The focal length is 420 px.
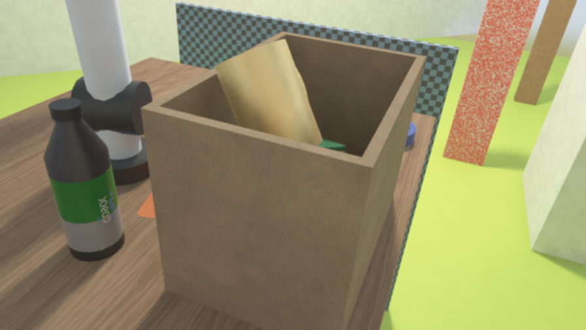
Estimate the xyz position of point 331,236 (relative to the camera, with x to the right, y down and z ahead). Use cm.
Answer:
(3.1, 5.8, 34.4)

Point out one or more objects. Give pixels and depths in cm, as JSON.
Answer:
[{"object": "mug", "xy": [269, 93], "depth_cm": 38.2}, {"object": "bottle", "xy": [83, 184], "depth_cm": 44.7}]

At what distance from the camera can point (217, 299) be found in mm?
444

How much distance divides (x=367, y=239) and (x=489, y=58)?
1.96 metres

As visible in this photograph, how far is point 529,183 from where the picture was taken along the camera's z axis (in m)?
2.07

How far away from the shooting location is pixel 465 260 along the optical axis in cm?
168.4

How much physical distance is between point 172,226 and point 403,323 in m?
1.20

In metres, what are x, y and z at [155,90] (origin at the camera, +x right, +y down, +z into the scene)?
(-0.308, -0.167, 0.947)

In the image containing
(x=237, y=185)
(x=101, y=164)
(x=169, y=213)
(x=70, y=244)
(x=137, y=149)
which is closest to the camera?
(x=237, y=185)

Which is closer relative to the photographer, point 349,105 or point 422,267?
point 349,105

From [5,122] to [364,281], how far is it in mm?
705

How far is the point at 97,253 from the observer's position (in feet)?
1.63

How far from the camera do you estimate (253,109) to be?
38.7cm

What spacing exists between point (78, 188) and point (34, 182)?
0.781 feet

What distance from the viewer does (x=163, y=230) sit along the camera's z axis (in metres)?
0.42

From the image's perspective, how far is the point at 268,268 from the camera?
1.283 ft

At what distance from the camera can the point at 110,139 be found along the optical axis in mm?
611

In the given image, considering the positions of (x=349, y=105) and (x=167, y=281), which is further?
(x=349, y=105)
